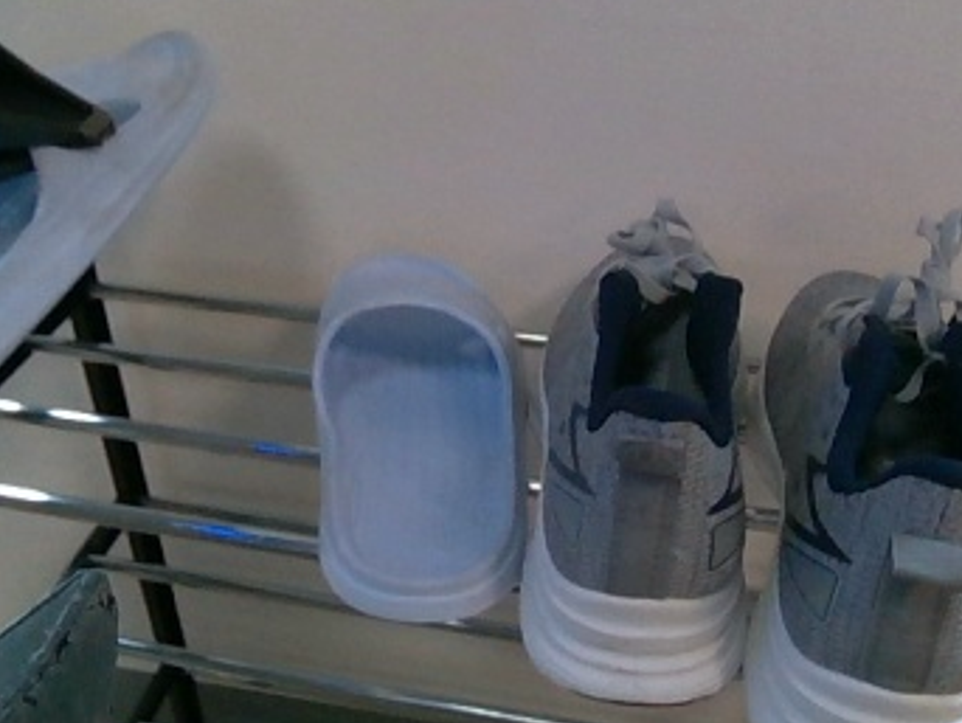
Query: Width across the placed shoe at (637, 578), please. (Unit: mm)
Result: Approximately 66 mm.
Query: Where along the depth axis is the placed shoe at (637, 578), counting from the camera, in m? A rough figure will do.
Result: Approximately 0.37 m.
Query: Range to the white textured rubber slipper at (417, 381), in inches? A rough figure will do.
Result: Approximately 19 in.
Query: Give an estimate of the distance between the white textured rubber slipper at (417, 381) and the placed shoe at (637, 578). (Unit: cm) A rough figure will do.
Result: Approximately 14 cm.
